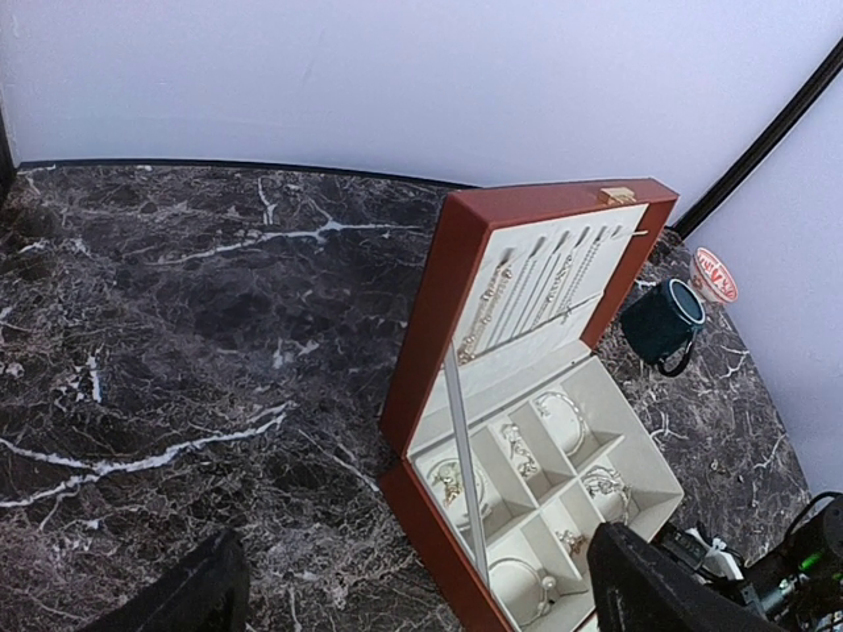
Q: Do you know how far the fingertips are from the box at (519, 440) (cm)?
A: 31.2 centimetres
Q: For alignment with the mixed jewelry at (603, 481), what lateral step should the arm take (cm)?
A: 18.4 centimetres right
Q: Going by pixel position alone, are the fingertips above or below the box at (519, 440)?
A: below
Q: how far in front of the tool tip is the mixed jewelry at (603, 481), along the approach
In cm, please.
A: 23.2 centimetres
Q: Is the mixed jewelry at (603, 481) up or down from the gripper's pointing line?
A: down
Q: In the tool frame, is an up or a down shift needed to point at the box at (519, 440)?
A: down
